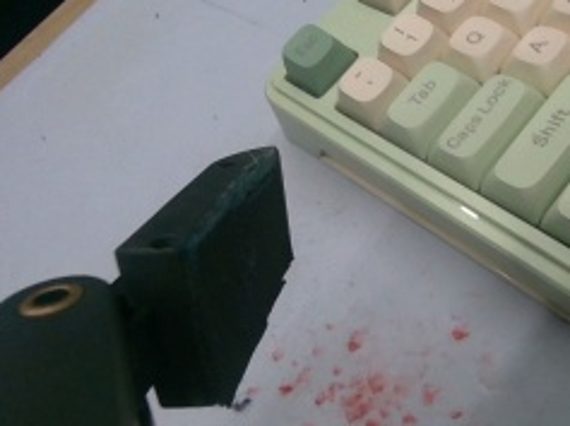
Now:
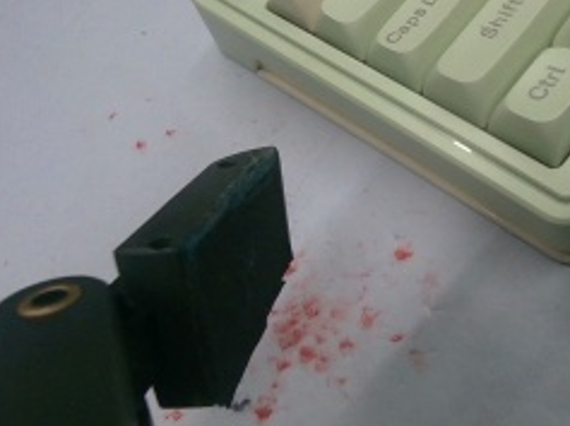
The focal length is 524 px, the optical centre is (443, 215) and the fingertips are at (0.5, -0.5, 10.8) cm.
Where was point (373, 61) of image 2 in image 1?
[434, 161]
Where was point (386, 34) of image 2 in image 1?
[446, 140]
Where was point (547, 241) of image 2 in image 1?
out of view
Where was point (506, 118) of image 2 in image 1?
[557, 220]
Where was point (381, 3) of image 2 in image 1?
[441, 110]
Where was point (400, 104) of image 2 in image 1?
[456, 199]
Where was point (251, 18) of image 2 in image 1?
[320, 116]
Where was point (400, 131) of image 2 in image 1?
[458, 224]
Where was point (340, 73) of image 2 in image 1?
[401, 169]
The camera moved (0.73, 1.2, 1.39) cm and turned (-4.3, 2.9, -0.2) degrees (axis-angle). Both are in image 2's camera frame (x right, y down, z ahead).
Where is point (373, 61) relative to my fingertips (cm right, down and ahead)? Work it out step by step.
Same point in image 1: (434, 161)
Lens distortion: small
Without the rotation = (434, 161) rotated by (4.3, -2.9, 0.2) degrees = (407, 121)
Disparity in y = 121 - 61 = 60 px
Pixels from centre = 121 - 215 = -94 px
Depth = (focal length * move down - pixels from centre * move ahead) / disparity = (524 * 1.2 - (-94) * 1.39) / 60 = (628.8 - (-130.66)) / 60 = 759.46 / 60 = 12.7 cm
Right of the camera = (x - centre x) * depth / focal length = (373 - 443) * 12.7 / 524 = -1.7 cm
Down from the camera = (y - centre y) * depth / focal length = (61 - 215) * 12.7 / 524 = -3.7 cm
From the fingertips = (right, down, depth) - fingertips = (-1.7, -3.7, 12.7) - (0.5, -0.5, 10.8) = (-2.2, -3.2, 1.9) cm
Between the fingers? no
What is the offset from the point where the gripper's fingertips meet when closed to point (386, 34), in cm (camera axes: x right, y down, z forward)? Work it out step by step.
Same point in image 1: (446, 140)
Lens distortion: small
Without the rotation = (446, 140) rotated by (4.3, -2.9, 0.2) degrees = (420, 99)
Disparity in y = 99 - 34 = 65 px
Pixels from centre = 99 - 215 = -116 px
Depth = (focal length * move down - pixels from centre * move ahead) / disparity = (524 * 1.2 - (-116) * 1.39) / 65 = (628.8 - (-161.24)) / 65 = 790.04 / 65 = 12.2 cm
Right of the camera = (x - centre x) * depth / focal length = (386 - 443) * 12.2 / 524 = -1.3 cm
Down from the camera = (y - centre y) * depth / focal length = (34 - 215) * 12.2 / 524 = -4.2 cm
From the fingertips = (right, down, depth) - fingertips = (-1.3, -4.2, 12.2) - (0.5, -0.5, 10.8) = (-1.8, -3.7, 1.4) cm
Between the fingers? no
